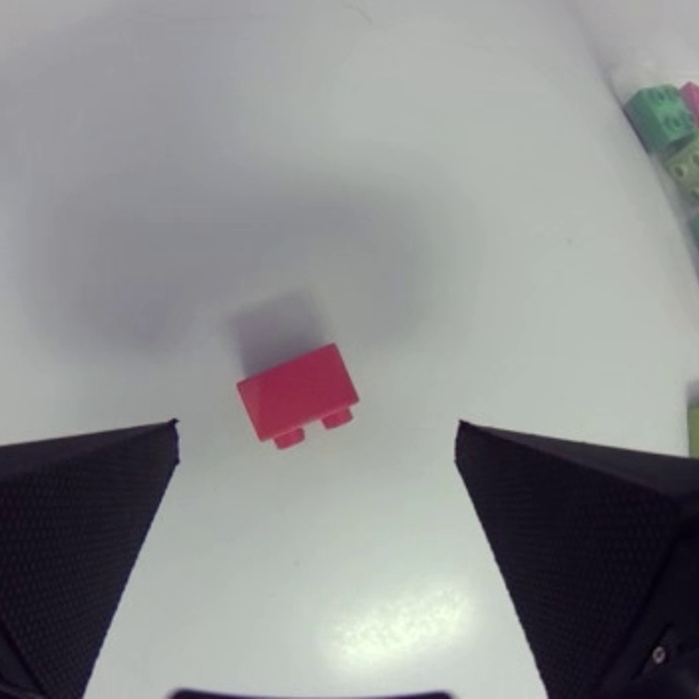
the small oblong red plastic brick width = 2 centimeters
the small oblong red plastic brick max extent = 3 centimeters
depth at the small oblong red plastic brick = 13 centimeters
